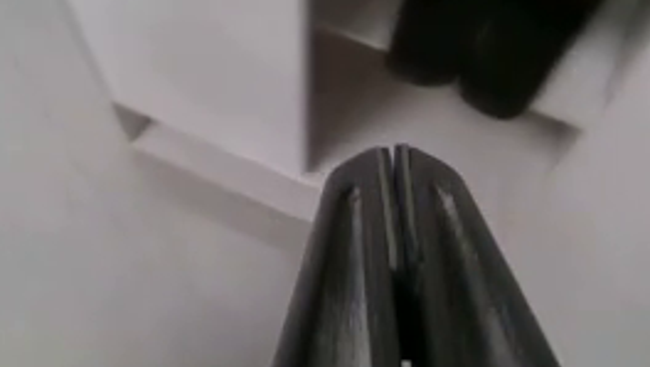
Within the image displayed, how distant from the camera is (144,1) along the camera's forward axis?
2.291 feet

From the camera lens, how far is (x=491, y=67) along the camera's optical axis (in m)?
0.793

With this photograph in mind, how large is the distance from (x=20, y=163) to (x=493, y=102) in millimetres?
750

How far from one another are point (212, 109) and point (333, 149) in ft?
0.744

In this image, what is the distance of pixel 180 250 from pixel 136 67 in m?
0.394

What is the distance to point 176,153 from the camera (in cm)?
117.3

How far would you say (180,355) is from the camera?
110.9 cm

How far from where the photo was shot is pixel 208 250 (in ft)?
3.788

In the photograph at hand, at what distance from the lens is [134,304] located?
113.4 cm

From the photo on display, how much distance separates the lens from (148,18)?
723mm

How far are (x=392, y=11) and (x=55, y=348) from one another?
66.5 cm

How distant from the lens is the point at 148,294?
113.7 cm

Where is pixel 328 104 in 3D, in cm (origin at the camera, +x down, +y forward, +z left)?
(-10.3, 105.8, -0.5)

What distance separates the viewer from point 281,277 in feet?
3.733

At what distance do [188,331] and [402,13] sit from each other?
553 mm

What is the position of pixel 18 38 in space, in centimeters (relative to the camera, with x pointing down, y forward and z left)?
(-23.1, 129.1, 48.8)

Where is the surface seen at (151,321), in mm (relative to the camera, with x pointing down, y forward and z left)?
(195, 1126, 245)
